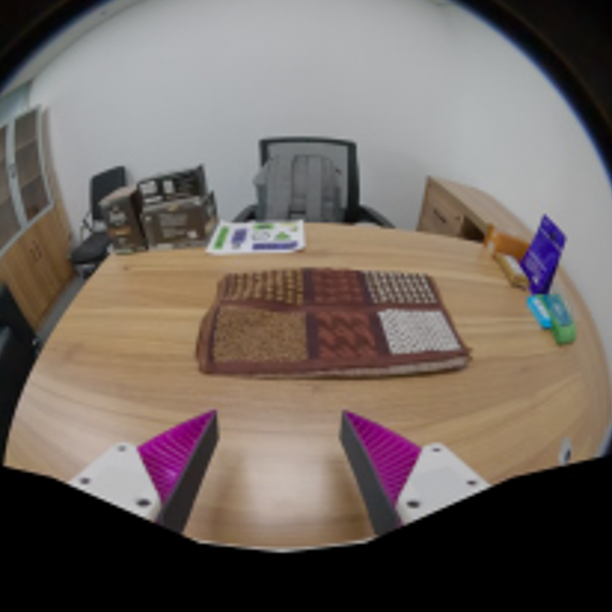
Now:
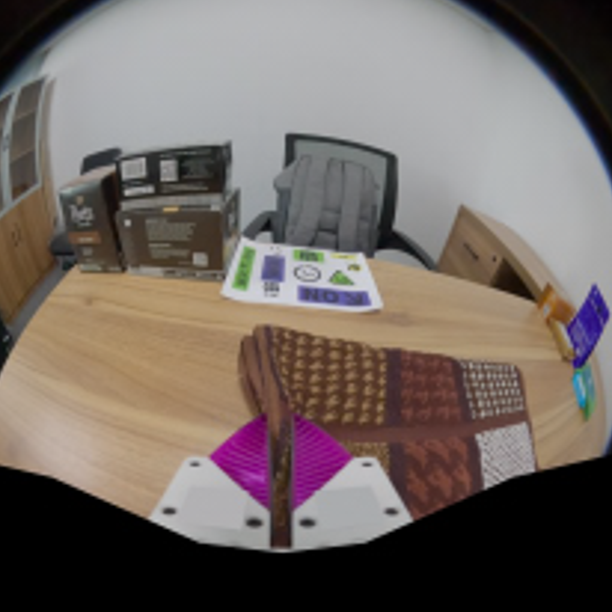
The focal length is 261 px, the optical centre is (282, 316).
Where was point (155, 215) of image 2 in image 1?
[164, 212]
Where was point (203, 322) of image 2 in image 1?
[195, 266]
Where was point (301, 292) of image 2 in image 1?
[254, 246]
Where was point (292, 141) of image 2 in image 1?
[265, 145]
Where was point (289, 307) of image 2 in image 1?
[245, 254]
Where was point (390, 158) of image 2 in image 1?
[350, 146]
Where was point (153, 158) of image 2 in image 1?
[159, 181]
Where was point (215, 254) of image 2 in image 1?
[200, 230]
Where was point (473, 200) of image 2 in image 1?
[446, 172]
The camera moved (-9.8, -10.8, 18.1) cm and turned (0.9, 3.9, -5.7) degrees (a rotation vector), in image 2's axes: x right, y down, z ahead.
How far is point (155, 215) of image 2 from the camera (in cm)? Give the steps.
Same point in image 1: (164, 212)
Lens distortion: too large to triangulate
Estimated depth ≈ 25.6 cm
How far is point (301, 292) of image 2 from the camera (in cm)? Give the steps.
Same point in image 1: (254, 246)
Lens distortion: small
Corrected for the turn = (254, 246) rotated by (-0.9, -3.9, 5.7) degrees = (243, 246)
Shift in x = 243 − 301 = -58 px
Pixels from centre = 243 − 282 = -39 px
Depth = (focal length × move right − pixels from centre × move ahead) / shift = (261 × (-9.8) − (-39) × 18.1) / (-58) = (-2557.8 − (-705.9)) / (-58) = -1851.9 / (-58) = 31.9 cm
